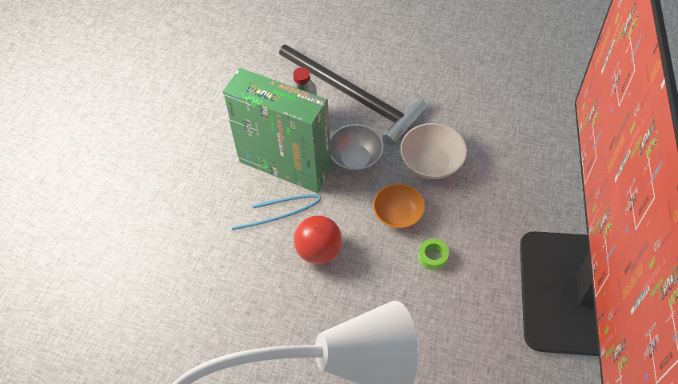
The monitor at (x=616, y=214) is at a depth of 1.05 meters.
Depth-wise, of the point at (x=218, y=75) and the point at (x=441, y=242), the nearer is the point at (x=441, y=242).
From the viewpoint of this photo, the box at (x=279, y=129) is 1.30 meters away.
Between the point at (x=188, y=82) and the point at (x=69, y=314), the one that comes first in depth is the point at (x=69, y=314).
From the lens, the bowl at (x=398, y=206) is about 1.39 meters away.
